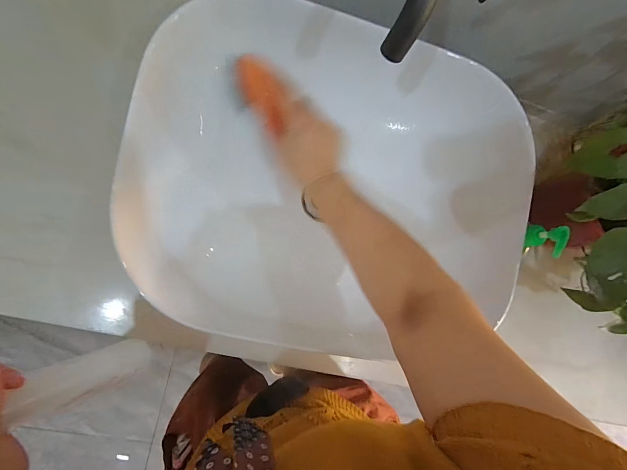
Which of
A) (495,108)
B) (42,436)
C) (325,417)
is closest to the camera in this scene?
(325,417)

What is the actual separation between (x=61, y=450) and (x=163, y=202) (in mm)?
1319

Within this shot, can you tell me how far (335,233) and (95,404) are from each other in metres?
1.290

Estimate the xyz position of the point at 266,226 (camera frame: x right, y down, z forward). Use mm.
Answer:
(-70, -12, 462)

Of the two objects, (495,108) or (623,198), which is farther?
(495,108)

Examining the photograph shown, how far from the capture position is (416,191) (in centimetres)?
51.4

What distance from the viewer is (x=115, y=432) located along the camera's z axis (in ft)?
3.652

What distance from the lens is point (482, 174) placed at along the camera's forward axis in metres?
0.458

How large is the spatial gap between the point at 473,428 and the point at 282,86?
1.205 feet

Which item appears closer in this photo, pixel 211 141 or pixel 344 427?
pixel 344 427

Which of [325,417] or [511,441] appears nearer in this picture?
[511,441]

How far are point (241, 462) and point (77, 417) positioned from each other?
4.345ft

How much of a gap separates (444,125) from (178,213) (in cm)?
39.4

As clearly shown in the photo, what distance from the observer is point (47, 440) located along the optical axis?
1.065 meters

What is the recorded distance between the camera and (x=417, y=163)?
0.508 metres

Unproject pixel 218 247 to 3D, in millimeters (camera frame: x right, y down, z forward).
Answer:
(-129, 17, 424)

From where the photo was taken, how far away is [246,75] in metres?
0.391

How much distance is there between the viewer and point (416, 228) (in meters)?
0.516

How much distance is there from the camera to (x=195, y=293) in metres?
0.390

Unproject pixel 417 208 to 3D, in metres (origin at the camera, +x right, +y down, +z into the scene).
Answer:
(0.166, -0.041, 0.516)

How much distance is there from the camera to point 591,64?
18.34 inches

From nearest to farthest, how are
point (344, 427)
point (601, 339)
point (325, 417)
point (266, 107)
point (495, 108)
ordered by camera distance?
point (344, 427)
point (325, 417)
point (266, 107)
point (495, 108)
point (601, 339)

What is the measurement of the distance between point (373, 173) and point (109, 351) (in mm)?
449
